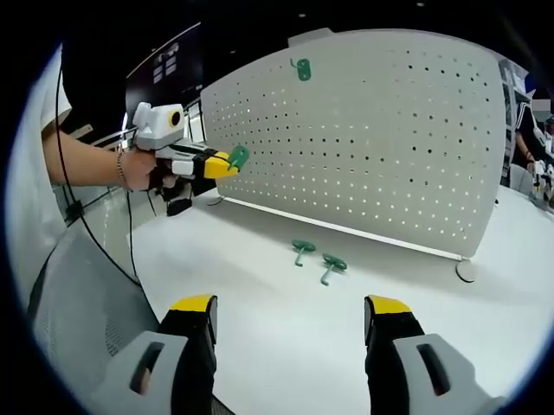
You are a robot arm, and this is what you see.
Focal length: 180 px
* **the pegboard at (372, 139) camera depth:** 9.9 inches
* **distance camera to the table at (259, 285):** 10.2 inches
* **extra depth of pixel (251, 163) over pixel (263, 284):** 6.9 inches
* **pixel (289, 94) depth:** 11.6 inches
* **closer to viewer pixel (196, 245) vs pixel (192, 201):** pixel (196, 245)
